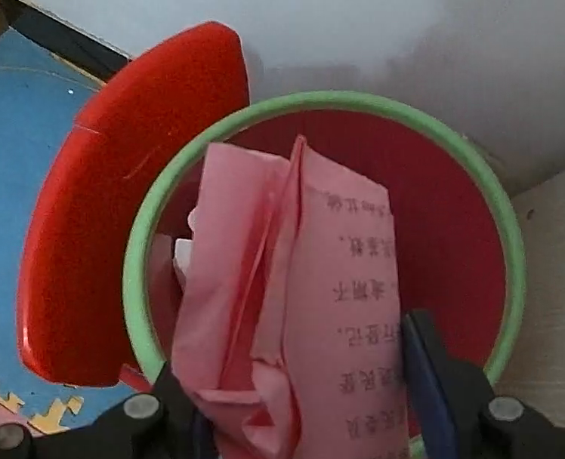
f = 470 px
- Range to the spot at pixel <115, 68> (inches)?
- It's about 28.3in away.
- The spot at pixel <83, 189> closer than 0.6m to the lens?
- yes
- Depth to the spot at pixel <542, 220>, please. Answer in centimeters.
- About 40.1cm.
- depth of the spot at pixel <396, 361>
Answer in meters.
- Looks like 0.113m.
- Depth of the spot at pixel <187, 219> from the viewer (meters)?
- It's roughly 0.315m from the lens.
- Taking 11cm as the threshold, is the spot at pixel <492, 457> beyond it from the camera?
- no
